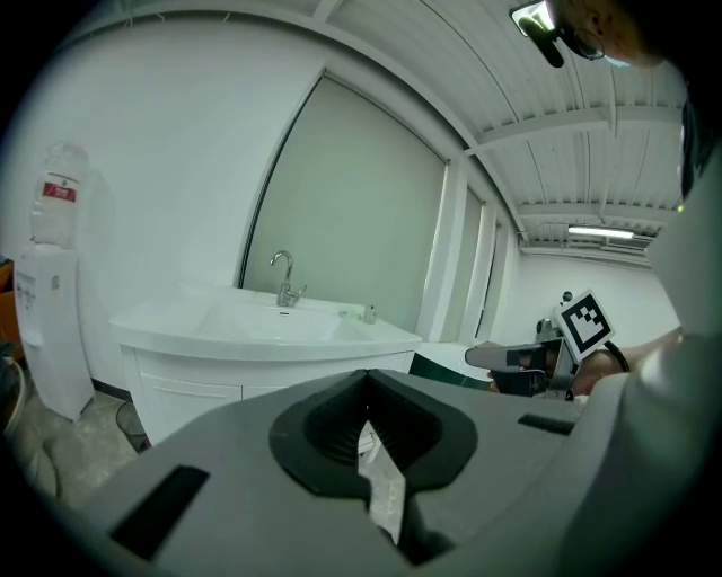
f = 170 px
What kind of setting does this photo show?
It shows an indoor room with white walls and a white metal-beamed ceiling.
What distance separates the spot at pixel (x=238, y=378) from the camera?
36.0 cm
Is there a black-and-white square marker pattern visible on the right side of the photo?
Yes, there is.
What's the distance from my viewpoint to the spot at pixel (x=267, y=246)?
92.3 cm
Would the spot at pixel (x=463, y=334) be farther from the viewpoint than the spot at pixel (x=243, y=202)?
Yes
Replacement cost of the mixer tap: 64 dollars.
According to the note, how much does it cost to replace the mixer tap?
Replacing the mixer tap costs 64 dollars.
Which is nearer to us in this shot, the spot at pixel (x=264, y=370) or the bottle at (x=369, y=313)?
The spot at pixel (x=264, y=370)
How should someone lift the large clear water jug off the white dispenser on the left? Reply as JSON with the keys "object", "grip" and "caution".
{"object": "large clear water jug", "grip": "use both hands, supporting the neck and body", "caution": "keep it steady and tip it upright promptly to avoid spilling any water left inside"}
